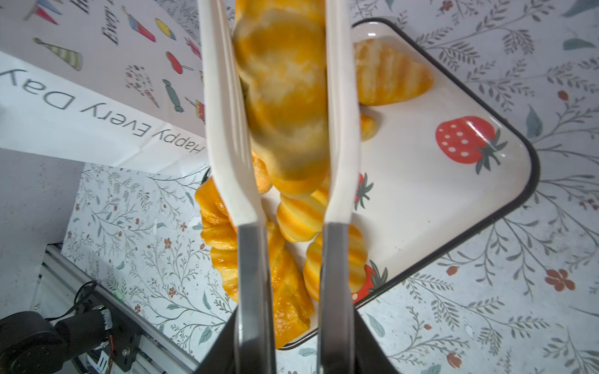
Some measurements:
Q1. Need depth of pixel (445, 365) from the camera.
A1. 0.220 m.

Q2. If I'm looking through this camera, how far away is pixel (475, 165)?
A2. 0.225 m.

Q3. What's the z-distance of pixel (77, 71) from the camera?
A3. 0.180 m.

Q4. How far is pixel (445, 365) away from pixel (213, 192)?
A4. 0.321 m.

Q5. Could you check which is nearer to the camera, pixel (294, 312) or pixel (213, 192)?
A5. Pixel (294, 312).

